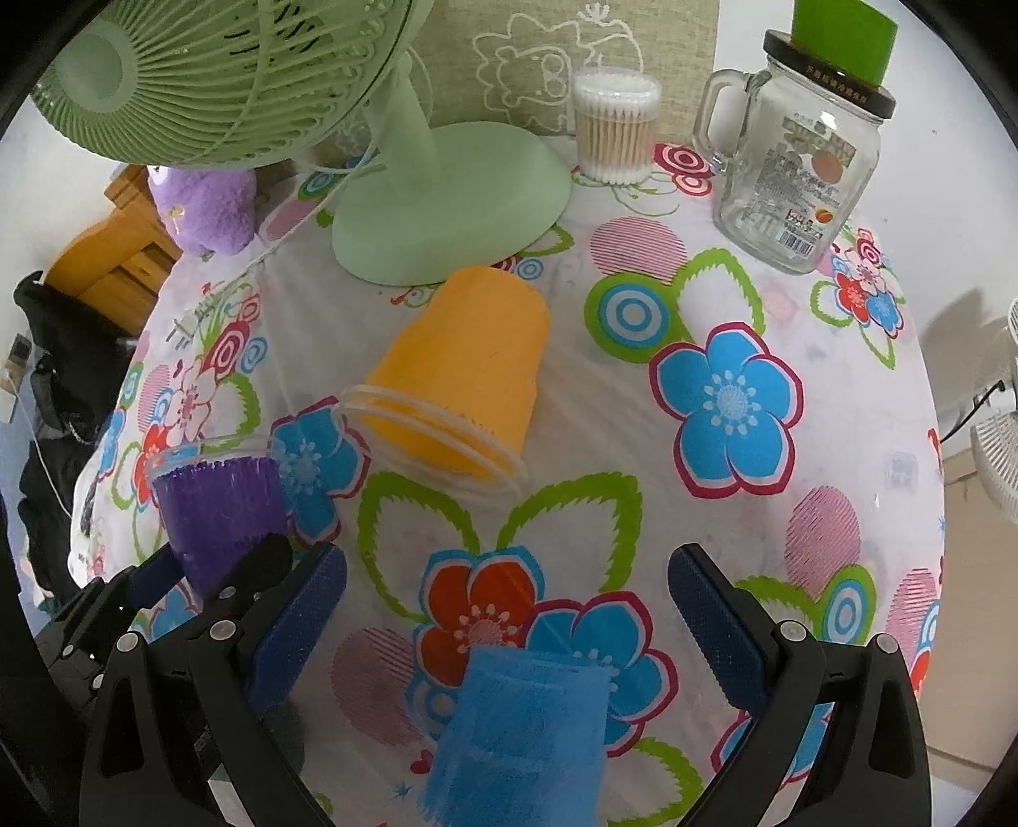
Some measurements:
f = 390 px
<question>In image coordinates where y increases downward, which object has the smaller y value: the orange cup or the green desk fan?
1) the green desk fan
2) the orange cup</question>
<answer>1)</answer>
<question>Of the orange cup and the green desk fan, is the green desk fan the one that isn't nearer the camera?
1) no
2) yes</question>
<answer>2)</answer>
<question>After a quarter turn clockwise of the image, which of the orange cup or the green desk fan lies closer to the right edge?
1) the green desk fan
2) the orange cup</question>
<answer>1)</answer>
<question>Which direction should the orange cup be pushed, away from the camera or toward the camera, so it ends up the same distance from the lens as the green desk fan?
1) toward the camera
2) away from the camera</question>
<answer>2)</answer>
